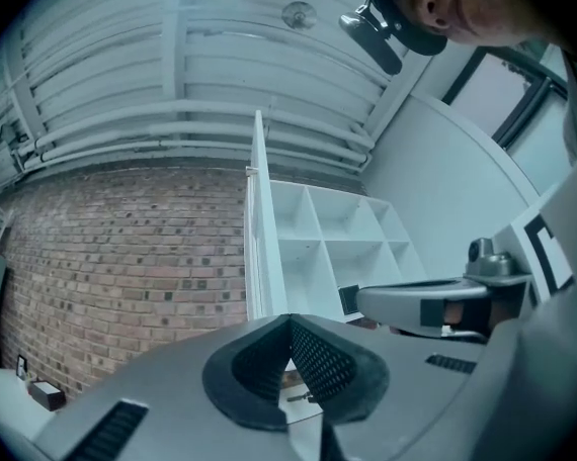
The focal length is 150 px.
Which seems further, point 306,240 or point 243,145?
point 243,145

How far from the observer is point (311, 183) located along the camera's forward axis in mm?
1317

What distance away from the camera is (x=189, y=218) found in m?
0.80

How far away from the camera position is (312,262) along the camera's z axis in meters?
0.67

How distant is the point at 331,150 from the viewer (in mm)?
1217

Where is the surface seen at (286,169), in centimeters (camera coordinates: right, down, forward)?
(-1.3, -55.4, 133.3)

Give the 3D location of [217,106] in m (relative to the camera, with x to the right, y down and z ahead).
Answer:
(-0.462, -0.825, 0.803)

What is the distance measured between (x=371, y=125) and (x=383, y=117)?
16.5cm

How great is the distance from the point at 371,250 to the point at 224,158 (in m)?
1.31

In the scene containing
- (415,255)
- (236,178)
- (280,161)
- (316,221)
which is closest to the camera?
(316,221)

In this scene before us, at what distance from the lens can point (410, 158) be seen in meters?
1.07

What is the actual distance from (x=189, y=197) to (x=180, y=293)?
23.69 inches

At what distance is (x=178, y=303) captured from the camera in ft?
1.81

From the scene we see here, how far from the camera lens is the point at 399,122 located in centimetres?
111.6

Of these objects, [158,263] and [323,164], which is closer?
[158,263]

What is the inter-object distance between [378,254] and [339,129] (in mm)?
997

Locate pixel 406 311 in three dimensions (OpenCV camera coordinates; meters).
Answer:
(0.081, 0.054, 0.081)

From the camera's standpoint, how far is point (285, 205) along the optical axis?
86.1 centimetres

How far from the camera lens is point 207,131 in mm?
923

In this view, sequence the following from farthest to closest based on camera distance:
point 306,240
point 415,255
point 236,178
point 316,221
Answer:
point 236,178 > point 415,255 > point 316,221 > point 306,240

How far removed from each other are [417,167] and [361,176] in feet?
2.15

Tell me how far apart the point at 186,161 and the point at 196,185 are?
332 millimetres
